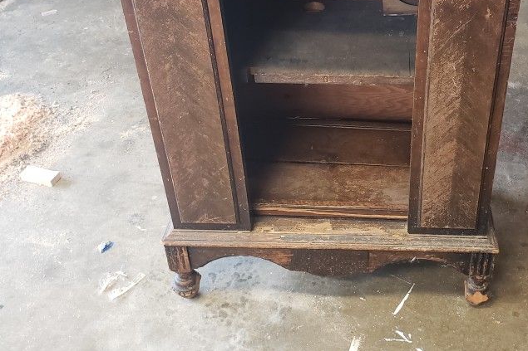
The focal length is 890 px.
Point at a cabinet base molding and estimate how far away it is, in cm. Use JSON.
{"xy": [332, 250], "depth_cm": 186.2}
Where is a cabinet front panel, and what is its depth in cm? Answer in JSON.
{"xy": [458, 105], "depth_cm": 169.0}
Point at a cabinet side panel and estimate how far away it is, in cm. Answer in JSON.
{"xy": [186, 99], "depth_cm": 169.4}
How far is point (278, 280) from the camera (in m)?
2.04
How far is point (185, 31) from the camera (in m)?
1.62
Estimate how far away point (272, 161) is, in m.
2.04
